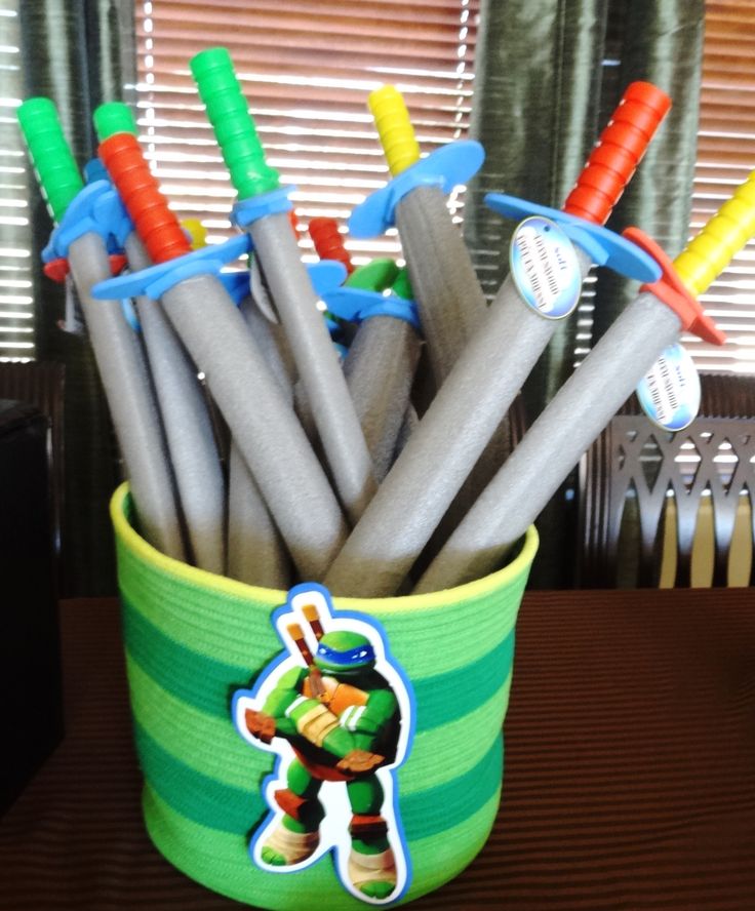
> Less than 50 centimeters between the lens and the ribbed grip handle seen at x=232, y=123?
nope
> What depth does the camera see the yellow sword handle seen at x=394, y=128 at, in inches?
Roughly 36.1 inches from the viewpoint.
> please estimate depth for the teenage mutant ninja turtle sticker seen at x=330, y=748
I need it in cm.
Estimated at 77.9 centimeters.
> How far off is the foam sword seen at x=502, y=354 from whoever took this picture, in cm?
The foam sword seen at x=502, y=354 sits about 77.1 centimeters away.
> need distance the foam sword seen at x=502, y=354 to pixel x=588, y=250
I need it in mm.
roughly 91 millimeters
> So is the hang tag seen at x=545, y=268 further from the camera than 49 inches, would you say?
nope
